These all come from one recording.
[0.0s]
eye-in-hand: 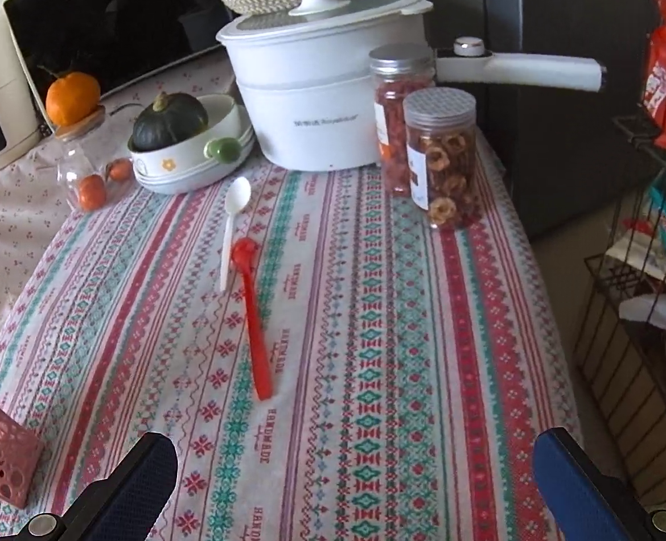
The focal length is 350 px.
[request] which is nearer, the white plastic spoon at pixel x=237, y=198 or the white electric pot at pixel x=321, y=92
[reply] the white electric pot
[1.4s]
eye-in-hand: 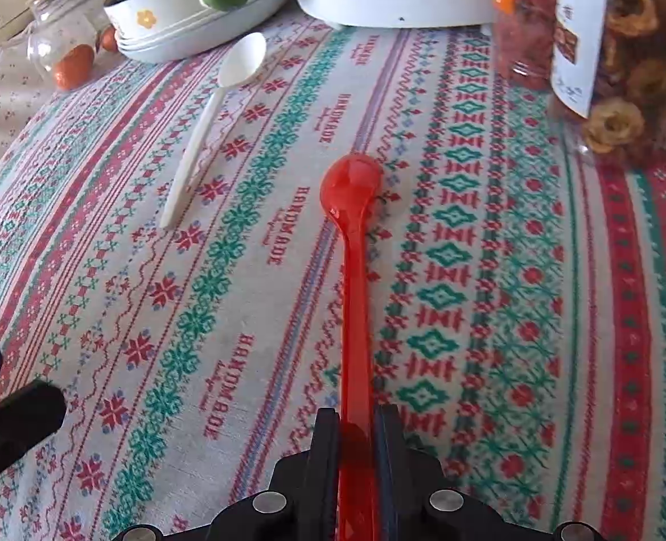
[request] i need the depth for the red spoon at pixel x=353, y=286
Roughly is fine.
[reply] 6 inches
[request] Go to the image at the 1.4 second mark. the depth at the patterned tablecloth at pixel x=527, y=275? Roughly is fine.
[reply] 5 inches
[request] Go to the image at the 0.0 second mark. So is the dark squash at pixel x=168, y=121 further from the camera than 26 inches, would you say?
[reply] no
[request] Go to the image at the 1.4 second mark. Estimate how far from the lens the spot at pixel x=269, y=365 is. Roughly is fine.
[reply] 6 inches
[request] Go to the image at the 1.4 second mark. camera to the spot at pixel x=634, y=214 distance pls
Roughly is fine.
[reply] 6 inches
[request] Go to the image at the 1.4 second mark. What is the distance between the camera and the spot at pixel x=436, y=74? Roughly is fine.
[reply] 8 inches
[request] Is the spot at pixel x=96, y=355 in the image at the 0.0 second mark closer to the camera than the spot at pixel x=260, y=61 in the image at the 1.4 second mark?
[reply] no
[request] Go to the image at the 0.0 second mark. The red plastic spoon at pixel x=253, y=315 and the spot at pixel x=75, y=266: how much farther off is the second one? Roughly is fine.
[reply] 4 inches
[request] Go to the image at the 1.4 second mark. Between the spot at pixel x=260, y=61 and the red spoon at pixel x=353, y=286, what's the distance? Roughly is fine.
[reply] 7 inches
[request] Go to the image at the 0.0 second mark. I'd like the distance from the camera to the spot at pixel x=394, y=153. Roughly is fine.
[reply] 15 inches
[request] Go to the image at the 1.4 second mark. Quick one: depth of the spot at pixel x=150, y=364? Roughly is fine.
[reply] 6 inches
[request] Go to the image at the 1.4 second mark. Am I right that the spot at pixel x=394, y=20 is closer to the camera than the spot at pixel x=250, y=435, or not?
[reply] no
